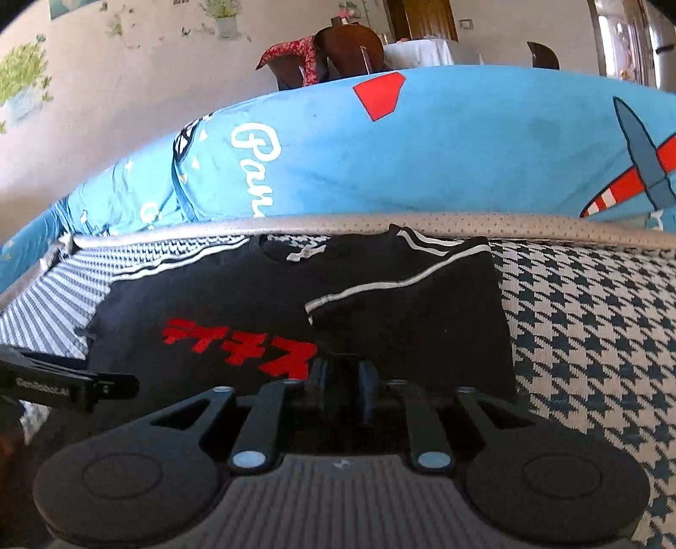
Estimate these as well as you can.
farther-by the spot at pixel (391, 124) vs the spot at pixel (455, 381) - 5 inches
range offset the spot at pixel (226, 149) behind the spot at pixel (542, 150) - 6 inches
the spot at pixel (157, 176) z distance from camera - 19 inches
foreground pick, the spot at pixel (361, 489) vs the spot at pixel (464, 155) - the spot at pixel (361, 489)
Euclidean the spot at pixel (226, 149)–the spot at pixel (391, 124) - 9 inches
